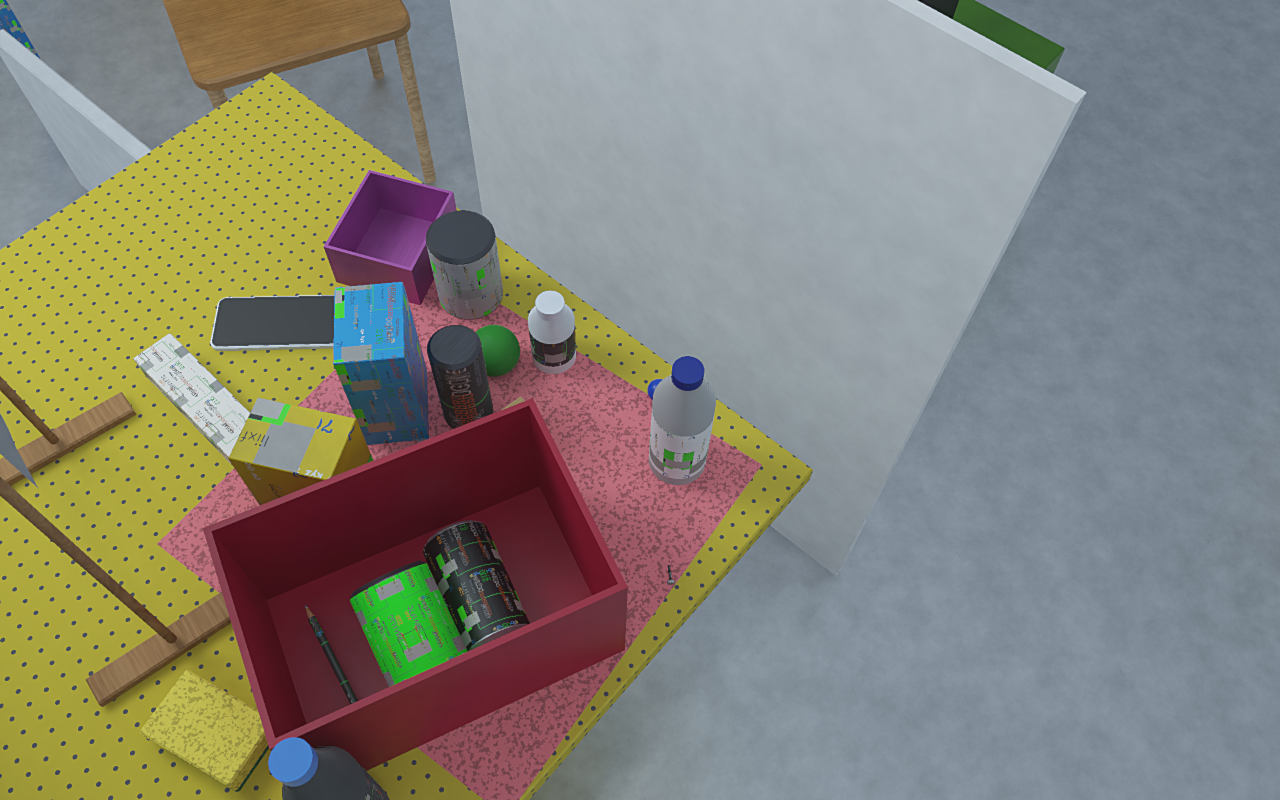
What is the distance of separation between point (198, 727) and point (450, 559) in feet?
0.862

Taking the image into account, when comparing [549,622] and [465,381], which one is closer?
[549,622]

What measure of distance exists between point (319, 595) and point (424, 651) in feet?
0.584

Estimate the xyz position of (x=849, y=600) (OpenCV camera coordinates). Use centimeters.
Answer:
(39.8, 38.1, 201.3)

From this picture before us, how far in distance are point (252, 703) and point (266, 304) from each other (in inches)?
17.80

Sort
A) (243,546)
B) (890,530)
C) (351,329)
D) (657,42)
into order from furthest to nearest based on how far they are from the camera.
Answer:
(890,530) > (657,42) > (351,329) > (243,546)

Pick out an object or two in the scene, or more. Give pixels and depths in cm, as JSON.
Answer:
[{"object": "phone", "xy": [274, 323], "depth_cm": 119.1}, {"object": "bottle", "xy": [681, 423], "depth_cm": 100.1}]

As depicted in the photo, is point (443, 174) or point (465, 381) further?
point (443, 174)

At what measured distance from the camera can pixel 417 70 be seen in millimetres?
2704

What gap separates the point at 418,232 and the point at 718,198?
0.437m

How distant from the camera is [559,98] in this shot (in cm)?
158.3

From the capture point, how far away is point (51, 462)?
1102mm

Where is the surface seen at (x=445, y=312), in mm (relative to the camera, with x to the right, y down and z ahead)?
(-223, -100, 1215)

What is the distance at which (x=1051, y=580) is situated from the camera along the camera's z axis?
2045 mm

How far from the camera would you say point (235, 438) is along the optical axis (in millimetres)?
1083

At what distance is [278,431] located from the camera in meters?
0.945

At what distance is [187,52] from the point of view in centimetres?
206.3

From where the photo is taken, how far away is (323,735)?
2.723 ft
